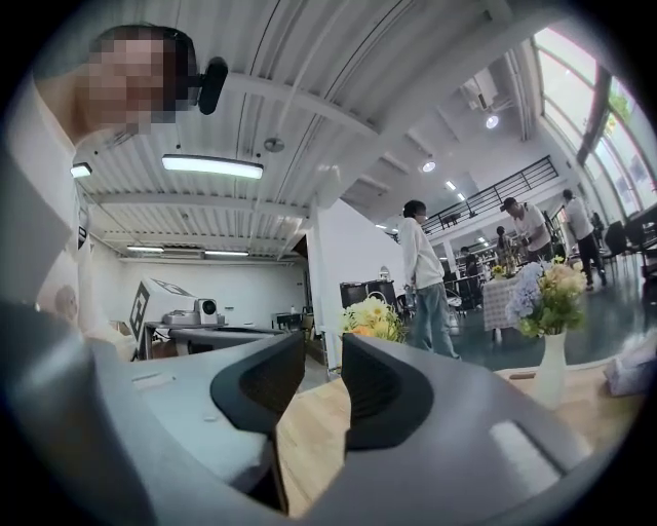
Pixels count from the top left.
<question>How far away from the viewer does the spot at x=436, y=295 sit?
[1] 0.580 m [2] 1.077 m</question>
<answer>[2]</answer>
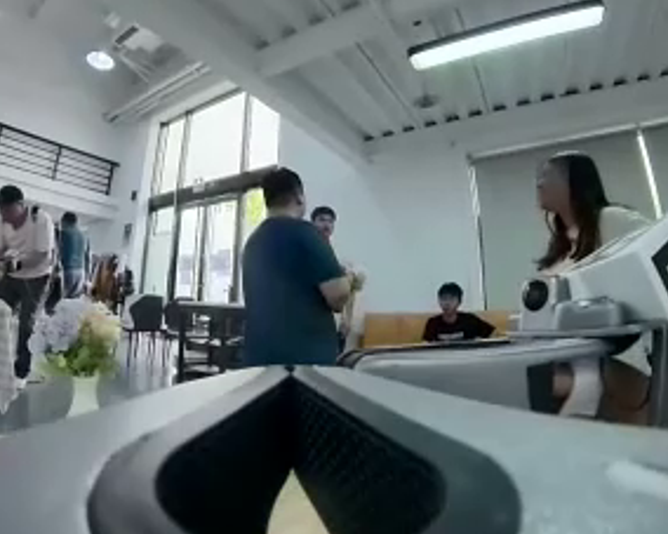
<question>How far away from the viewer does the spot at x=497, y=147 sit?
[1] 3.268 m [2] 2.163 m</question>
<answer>[1]</answer>
